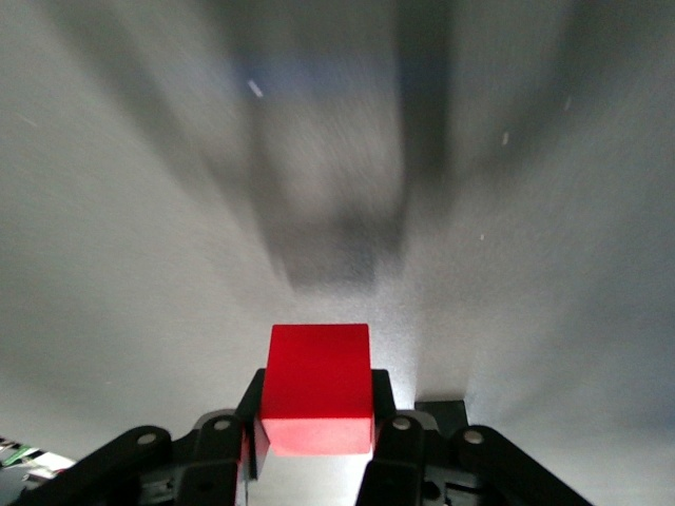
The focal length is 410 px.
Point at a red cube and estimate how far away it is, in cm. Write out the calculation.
Position in the image: (317, 390)
Opposite edges: (315, 325), (317, 455)
Span in the image = √((317 - 315)² + (455 - 325)²) = 130 px
Real span ≈ 4.4 cm
Distance from the camera = focal length × real span / span in the image = 410 × 4.4 / 130 = 13.9 cm
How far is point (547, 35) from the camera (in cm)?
9.3
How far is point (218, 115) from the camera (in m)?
0.11
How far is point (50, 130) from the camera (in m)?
0.11
